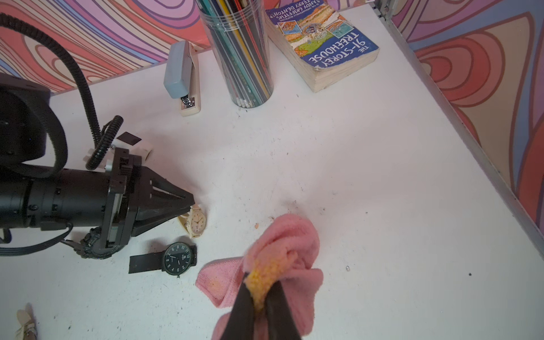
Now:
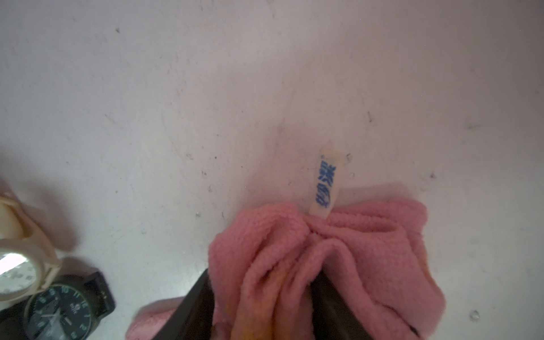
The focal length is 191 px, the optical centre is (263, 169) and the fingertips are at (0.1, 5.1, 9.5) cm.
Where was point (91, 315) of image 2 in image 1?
[188, 262]
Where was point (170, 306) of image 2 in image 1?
[219, 261]
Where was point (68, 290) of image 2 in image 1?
[184, 247]
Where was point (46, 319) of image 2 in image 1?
[170, 258]
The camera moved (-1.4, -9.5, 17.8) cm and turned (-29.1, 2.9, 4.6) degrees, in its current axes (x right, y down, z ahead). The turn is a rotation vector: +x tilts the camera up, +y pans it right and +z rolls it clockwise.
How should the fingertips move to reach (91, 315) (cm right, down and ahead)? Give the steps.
Same point in image 1: (188, 262)
Lens distortion: small
Without the rotation = (188, 262) rotated by (29.1, -2.9, -4.6) degrees = (189, 165)
Disparity in y = 165 − 315 = -150 px
Pixels from centre = 165 − 169 = -4 px
Depth = (focal length × move down − pixels from centre × move ahead) ÷ disparity = (191 × (-9.5) − (-4) × 17.8) ÷ (-150) = (-1814.5 − (-71.2)) ÷ (-150) = -1743.3 ÷ (-150) = 11.6 cm
Right of the camera ≈ -10.4 cm
Down from the camera ≈ 8.3 cm
Offset = (right, down, depth) − fingertips = (-10.4, 8.3, 11.6) − (0.1, 5.1, 9.5) = (-10.5, 3.2, 2.1) cm
Would the fingertips close on that exact spot? no
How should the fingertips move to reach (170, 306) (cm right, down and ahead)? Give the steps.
Same point in image 1: (219, 261)
Lens distortion: small
Without the rotation = (219, 261) rotated by (29.1, -2.9, -4.6) degrees = (217, 161)
Disparity in y = 161 − 306 = -145 px
Pixels from centre = 161 − 169 = -8 px
Depth = (focal length × move down − pixels from centre × move ahead) ÷ disparity = (191 × (-9.5) − (-8) × 17.8) ÷ (-145) = (-1814.5 − (-142.4)) ÷ (-145) = -1672.1 ÷ (-145) = 11.5 cm
Right of the camera ≈ -5.6 cm
Down from the camera ≈ 7.7 cm
Offset = (right, down, depth) − fingertips = (-5.6, 7.7, 11.5) − (0.1, 5.1, 9.5) = (-5.7, 2.6, 2.0) cm
Would the fingertips close on that exact spot? no
